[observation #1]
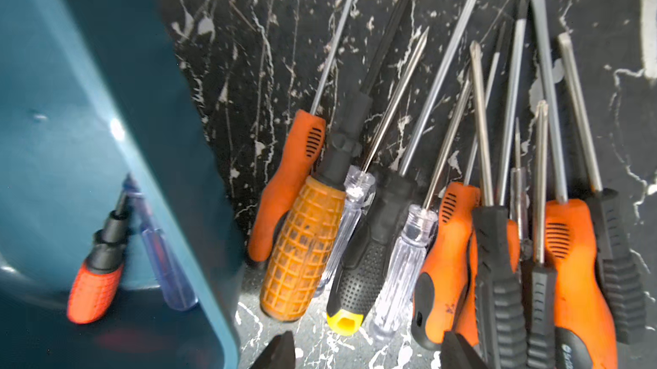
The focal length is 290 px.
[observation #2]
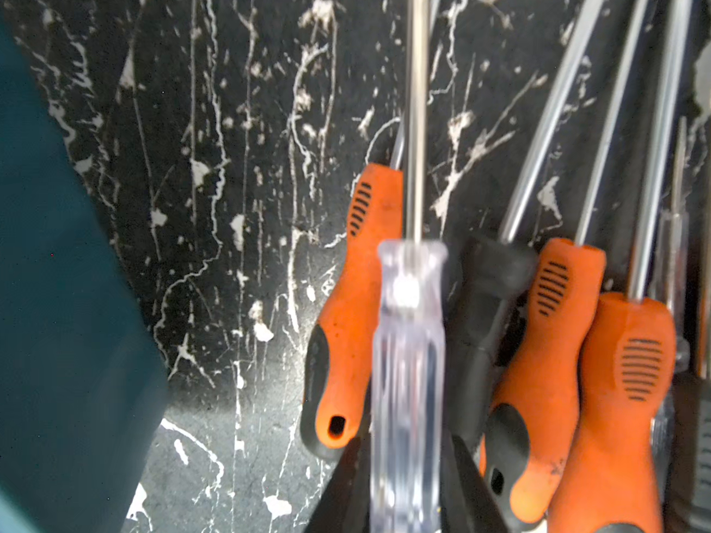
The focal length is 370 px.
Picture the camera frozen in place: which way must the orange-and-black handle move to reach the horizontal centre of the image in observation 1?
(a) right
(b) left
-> a
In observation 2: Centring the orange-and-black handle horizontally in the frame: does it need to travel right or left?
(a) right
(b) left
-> b
